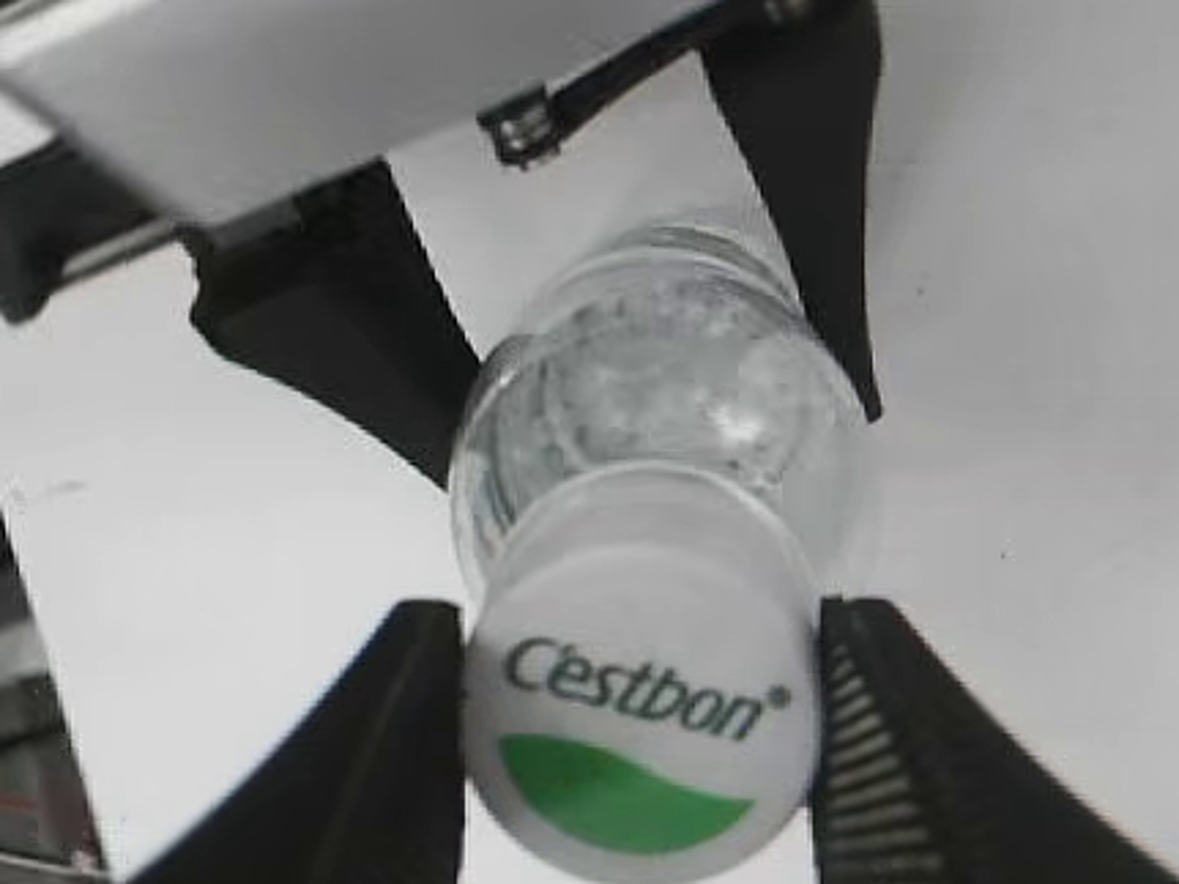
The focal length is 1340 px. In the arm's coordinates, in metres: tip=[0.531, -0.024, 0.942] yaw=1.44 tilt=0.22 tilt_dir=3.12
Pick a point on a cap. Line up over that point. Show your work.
Cap: pixel (646, 721)
Going straight down, the gripper lands at: (645, 702)
Gap right in the image ≈ -0.001 m
Gap up in the image ≈ 0.004 m
Image right, in the arm's axes = (cos(yaw), sin(yaw)) = (cos(1.44), sin(1.44)) = (0.130, 0.991)
Image up, in the arm's axes = (-sin(yaw), cos(yaw)) = (-0.991, 0.130)
Move = gap right · image right + gap up · image up = -0.001 · (0.130, 0.991) + 0.004 · (-0.991, 0.130) = (-0.004, 0.000) m
Goal = tip + move = (0.531, -0.024) + (-0.004, 0.000) = (0.527, -0.024) m
Length of the move = √((-0.004)² + 0.000²) = 0.004 m
Lined up before the move (within 0.02 m)? 0.004 < 0.02, so yes
